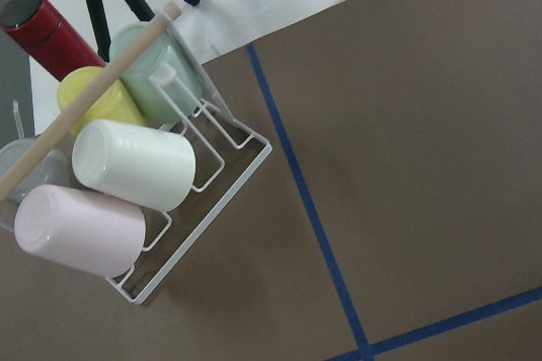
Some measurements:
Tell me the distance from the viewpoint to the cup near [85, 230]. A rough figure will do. Its depth is about 15 in.
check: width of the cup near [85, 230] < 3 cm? No.
